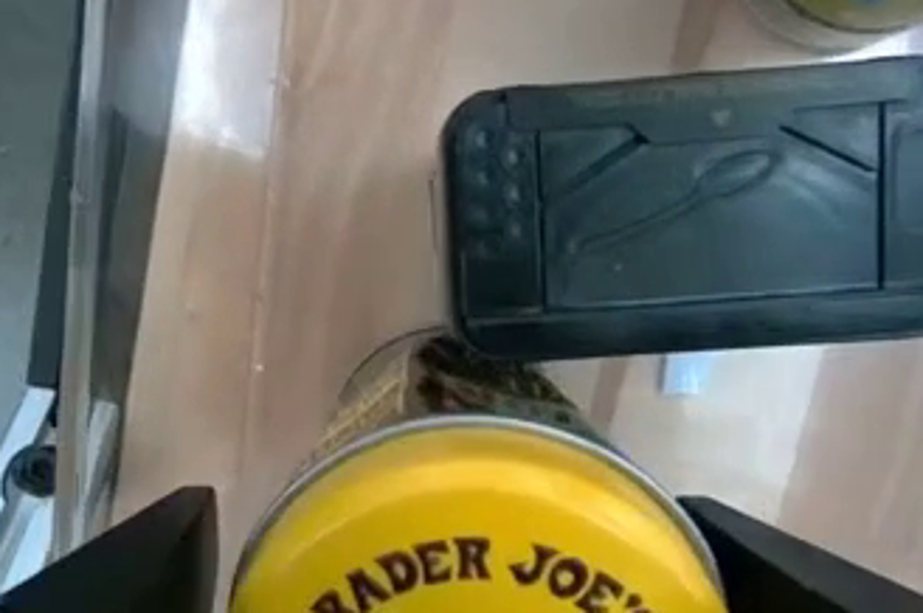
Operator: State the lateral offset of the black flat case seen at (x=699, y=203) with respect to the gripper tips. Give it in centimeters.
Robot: 2.6 to the right
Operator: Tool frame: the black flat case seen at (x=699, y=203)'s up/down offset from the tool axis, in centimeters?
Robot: 3.8 up
